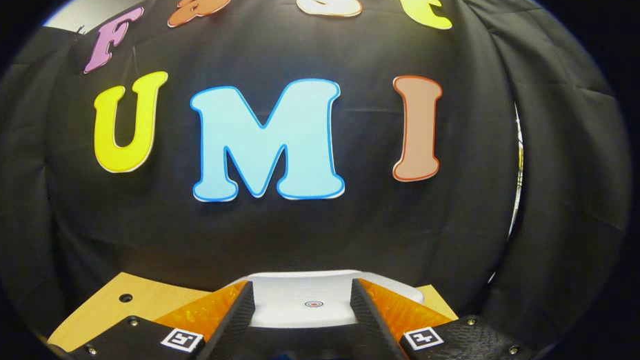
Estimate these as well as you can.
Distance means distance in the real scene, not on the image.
range pixel x=449, y=321 to pixel x=327, y=117:
17.5 inches
range pixel x=231, y=125 to pixel x=252, y=52:
8.4 inches
range pixel x=312, y=47 to pixel x=207, y=263:
27.0 inches
pixel x=449, y=321 z-depth:
2.6 inches
